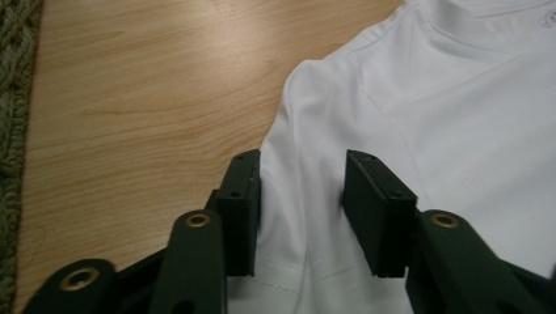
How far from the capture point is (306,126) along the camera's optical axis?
114mm

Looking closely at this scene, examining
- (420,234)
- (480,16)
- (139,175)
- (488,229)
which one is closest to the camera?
(420,234)

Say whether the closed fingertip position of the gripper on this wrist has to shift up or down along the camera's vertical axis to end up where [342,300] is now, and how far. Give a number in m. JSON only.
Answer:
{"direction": "down", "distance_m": 0.033}

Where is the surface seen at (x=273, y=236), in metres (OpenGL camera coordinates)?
(-0.001, -0.025, -0.089)

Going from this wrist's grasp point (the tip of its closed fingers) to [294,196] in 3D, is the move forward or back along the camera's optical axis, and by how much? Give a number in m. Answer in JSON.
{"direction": "back", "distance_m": 0.018}

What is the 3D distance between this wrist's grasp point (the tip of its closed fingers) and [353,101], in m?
0.040

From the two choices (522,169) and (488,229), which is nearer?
(488,229)

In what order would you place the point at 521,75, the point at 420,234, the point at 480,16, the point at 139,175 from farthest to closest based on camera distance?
the point at 480,16 > the point at 521,75 > the point at 139,175 > the point at 420,234

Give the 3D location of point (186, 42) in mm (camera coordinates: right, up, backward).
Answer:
(-52, 66, -162)

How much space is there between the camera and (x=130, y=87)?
14.3 centimetres

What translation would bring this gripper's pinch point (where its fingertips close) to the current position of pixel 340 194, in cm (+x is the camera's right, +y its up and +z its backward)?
(1.2, -0.5, 1.6)

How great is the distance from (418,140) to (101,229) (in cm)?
12.4

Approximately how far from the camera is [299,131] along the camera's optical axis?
0.365 ft

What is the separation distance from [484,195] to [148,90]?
0.517 feet

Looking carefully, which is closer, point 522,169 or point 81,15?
point 522,169

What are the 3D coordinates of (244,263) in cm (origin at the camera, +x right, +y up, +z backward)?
(-0.9, -2.7, -7.3)

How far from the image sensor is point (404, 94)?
129mm

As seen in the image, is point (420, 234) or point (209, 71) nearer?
point (420, 234)

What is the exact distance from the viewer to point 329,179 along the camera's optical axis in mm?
99

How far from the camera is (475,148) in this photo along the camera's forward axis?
124 mm

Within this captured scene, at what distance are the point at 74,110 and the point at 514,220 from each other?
195 millimetres

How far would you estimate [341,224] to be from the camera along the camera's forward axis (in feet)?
0.302

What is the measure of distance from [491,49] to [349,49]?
0.077 m

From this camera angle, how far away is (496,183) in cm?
11.6

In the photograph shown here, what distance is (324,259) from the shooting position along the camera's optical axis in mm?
85

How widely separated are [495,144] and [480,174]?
19mm

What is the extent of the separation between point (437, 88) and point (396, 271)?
0.096 metres
